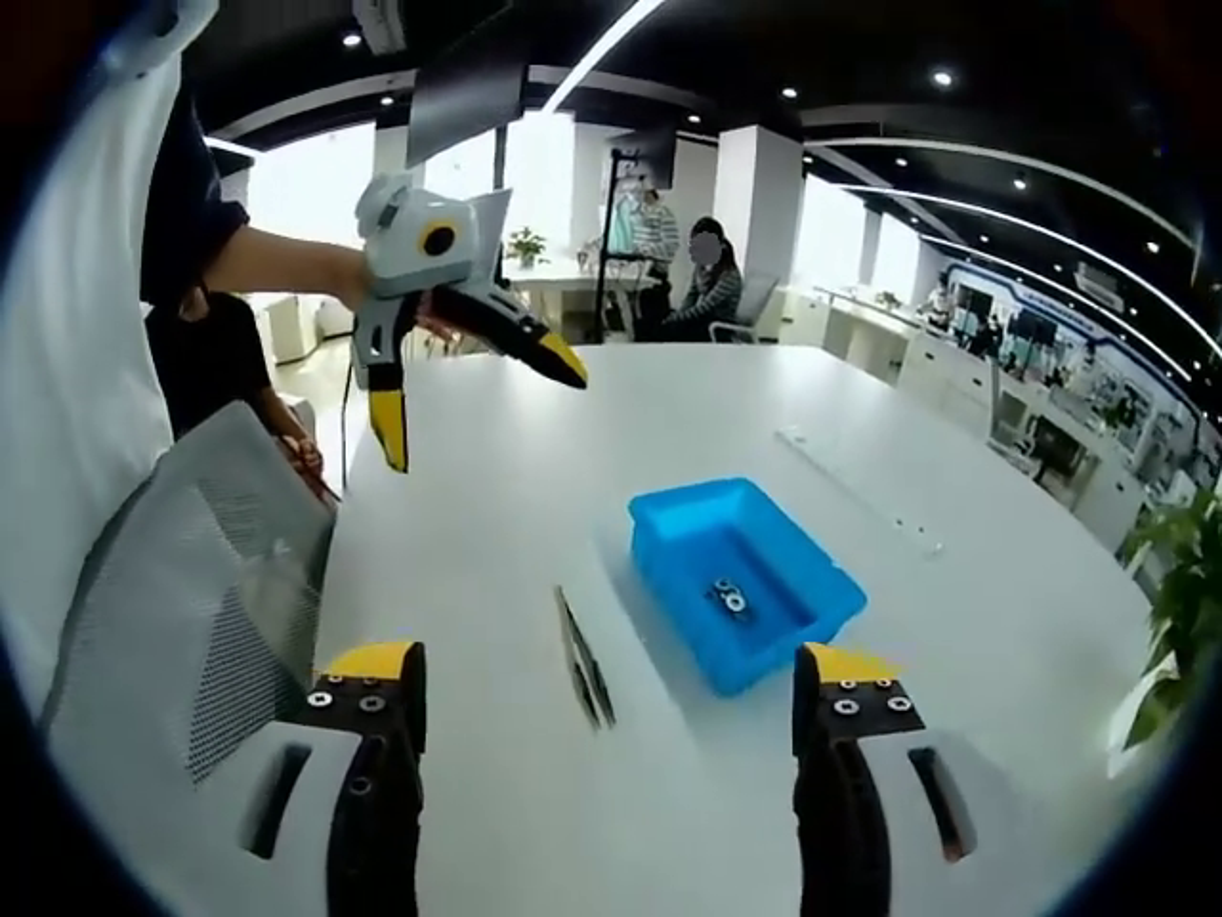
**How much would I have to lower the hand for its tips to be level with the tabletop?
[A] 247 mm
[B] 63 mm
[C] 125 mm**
C

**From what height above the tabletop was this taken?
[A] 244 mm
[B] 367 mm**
A

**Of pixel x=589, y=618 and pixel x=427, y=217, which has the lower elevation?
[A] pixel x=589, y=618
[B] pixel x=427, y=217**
A

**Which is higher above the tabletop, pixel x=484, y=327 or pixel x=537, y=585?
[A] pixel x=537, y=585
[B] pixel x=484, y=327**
B

